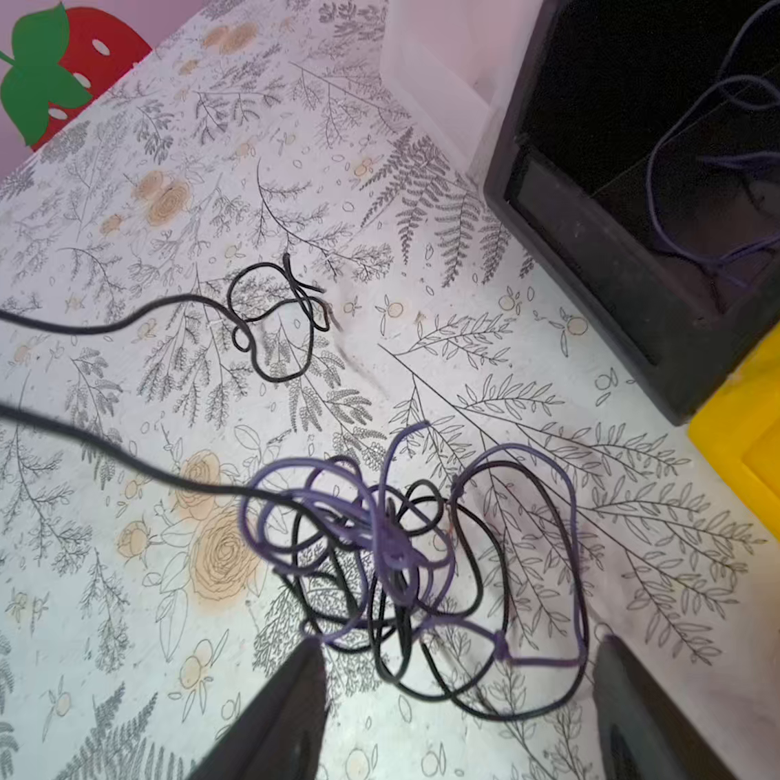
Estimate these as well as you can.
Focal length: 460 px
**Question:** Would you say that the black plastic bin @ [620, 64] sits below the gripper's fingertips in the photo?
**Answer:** No.

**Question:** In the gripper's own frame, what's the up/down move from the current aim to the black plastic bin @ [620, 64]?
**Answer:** Estimate: 11.6 centimeters up.

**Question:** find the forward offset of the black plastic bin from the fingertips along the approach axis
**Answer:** Still 14.2 centimeters.

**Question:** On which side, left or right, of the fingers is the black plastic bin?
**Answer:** right

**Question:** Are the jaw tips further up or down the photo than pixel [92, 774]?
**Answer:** The jaw tips are further up in the photo.

